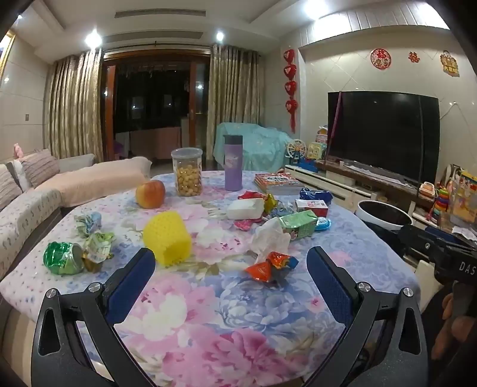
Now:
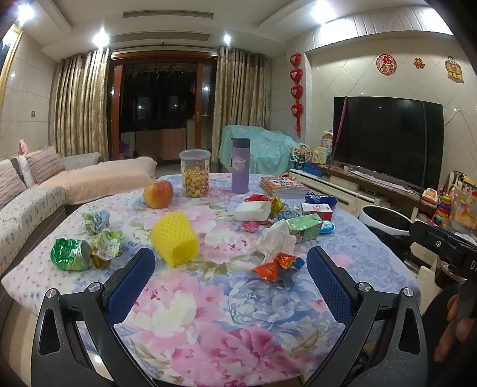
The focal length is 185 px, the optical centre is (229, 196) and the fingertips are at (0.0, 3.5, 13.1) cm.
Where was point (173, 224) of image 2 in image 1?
[165, 224]
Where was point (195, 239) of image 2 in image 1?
[187, 239]
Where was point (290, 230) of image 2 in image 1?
[284, 227]
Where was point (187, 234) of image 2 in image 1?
[179, 234]
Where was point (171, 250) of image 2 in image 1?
[163, 251]
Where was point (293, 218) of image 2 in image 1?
[287, 215]
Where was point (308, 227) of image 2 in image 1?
[303, 224]
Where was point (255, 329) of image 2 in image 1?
[248, 332]
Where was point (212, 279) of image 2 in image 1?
[204, 280]
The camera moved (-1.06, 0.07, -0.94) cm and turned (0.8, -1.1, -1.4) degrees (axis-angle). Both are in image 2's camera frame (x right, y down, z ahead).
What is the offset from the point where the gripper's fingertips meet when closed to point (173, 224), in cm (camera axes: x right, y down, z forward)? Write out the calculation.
Same point in image 1: (165, 224)
Lens distortion: small
Without the rotation = (165, 224) rotated by (-0.8, 1.1, 1.4) degrees = (168, 225)
Disparity in x = 168 - 173 = -5 px, too small to triangulate
Estimated depth ≈ 29.0 cm
Right of the camera ≈ -9.1 cm
Down from the camera ≈ 4.7 cm
From the fingertips = (right, down, depth) - fingertips = (-9.1, 4.7, 29.0) - (0.0, 3.5, 13.1) = (-9.1, 1.2, 15.9) cm
Between the fingers? no
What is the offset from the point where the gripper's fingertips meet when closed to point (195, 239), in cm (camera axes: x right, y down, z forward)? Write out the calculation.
Same point in image 1: (187, 239)
Lens distortion: small
Without the rotation = (187, 239) rotated by (-0.8, 1.1, 1.4) degrees = (190, 241)
Disparity in x = 190 - 195 = -5 px, too small to triangulate
Estimated depth ≈ 29.0 cm
Right of the camera ≈ -5.6 cm
Down from the camera ≈ 7.0 cm
From the fingertips = (right, down, depth) - fingertips = (-5.6, 7.0, 29.0) - (0.0, 3.5, 13.1) = (-5.6, 3.5, 15.9) cm
Between the fingers? no
